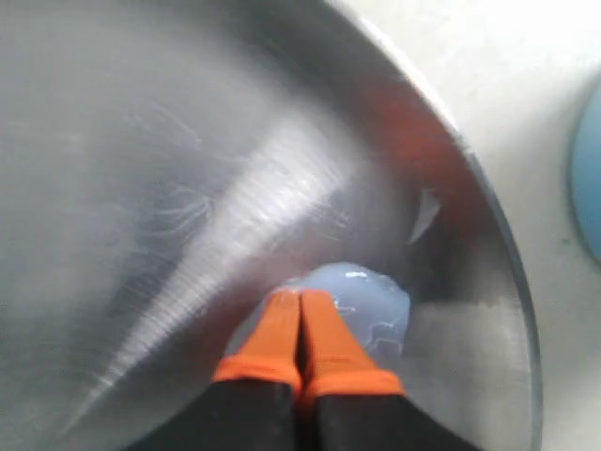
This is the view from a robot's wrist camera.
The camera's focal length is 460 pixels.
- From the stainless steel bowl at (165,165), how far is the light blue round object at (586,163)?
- 12.0 cm
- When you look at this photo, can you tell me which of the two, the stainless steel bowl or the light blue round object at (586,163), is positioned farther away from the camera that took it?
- the light blue round object
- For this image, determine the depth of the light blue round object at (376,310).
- 13.0 cm
